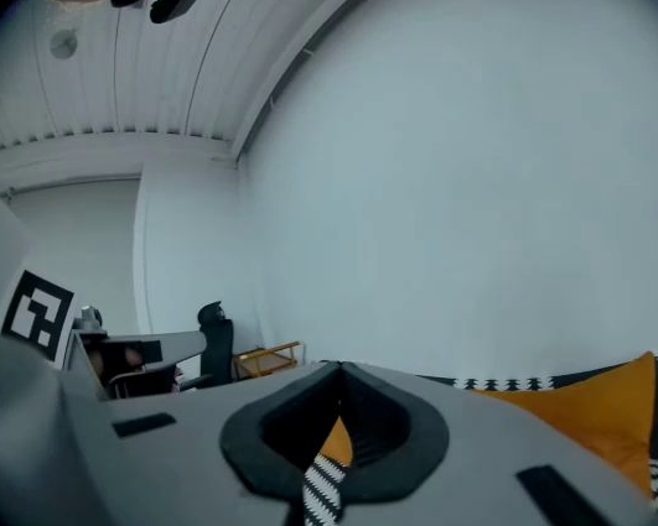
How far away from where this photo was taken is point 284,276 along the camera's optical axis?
126.4 centimetres

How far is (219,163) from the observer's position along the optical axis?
5.824 ft

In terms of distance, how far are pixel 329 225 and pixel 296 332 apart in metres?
0.733

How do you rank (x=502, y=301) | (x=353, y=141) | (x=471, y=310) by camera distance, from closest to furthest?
(x=502, y=301) < (x=471, y=310) < (x=353, y=141)

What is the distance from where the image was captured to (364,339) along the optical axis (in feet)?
2.515

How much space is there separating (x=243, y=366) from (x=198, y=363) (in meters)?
0.548

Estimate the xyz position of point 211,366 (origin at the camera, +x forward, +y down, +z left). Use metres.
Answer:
(1.102, 0.720, 0.846)

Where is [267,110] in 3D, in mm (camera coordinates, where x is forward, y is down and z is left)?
(1507, -1473, 616)

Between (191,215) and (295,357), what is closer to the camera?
(295,357)

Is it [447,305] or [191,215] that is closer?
[447,305]

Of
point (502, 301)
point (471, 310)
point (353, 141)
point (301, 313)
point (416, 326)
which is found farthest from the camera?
point (301, 313)

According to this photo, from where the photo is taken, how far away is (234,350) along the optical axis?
1430 millimetres

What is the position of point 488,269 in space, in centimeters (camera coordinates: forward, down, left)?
(42.1, 1.2, -44.8)

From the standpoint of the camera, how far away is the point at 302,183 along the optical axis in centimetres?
106.4

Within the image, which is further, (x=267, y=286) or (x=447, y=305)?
(x=267, y=286)

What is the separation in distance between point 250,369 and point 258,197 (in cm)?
135.5

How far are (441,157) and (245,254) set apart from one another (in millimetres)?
1706

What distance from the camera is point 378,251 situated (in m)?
0.706

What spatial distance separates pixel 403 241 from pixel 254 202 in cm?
147.0

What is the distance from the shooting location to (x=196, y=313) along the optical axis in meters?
1.339

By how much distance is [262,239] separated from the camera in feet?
5.007

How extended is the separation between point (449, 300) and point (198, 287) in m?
1.726

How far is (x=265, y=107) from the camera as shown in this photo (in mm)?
1488
